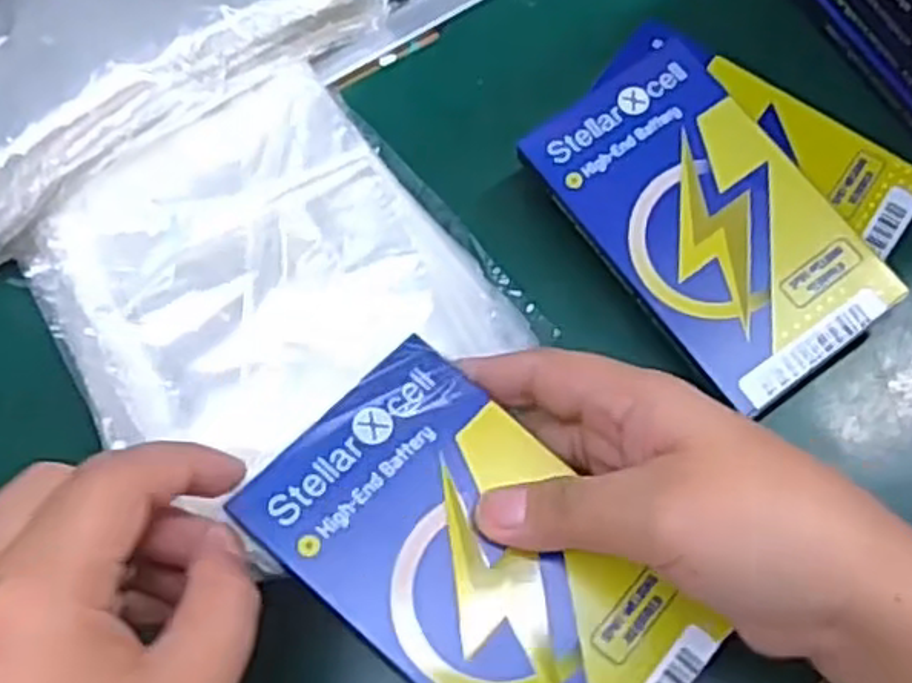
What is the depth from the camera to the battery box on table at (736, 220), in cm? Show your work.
Edges: (592, 88), (832, 360)
Physical size across the line of sight ≈ 13.4 cm
Apparent size = √((832 - 592)² + (360 - 88)²) = 363 px
Focal length ≈ 950 px
Distance = focal length × physical size / apparent size = 950 × 13.4 / 363 = 35.1 cm
